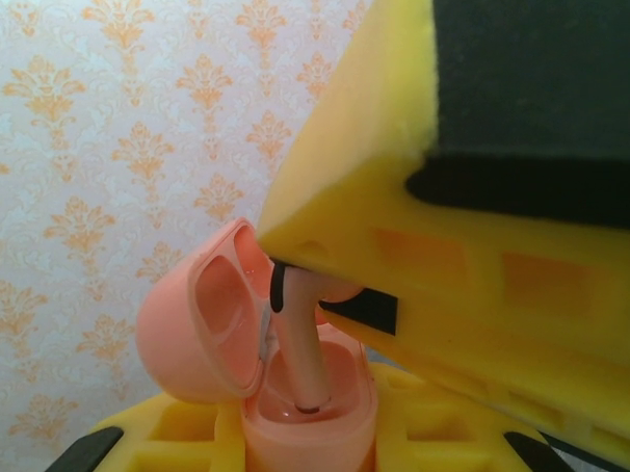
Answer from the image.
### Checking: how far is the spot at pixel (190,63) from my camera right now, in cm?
40.1cm.

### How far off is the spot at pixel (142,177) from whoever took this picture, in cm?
40.3cm.

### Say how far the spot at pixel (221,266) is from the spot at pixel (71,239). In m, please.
0.369m.

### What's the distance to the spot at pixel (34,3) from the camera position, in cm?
31.9cm.

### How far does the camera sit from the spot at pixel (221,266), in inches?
3.0in.

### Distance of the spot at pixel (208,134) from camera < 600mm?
Yes.

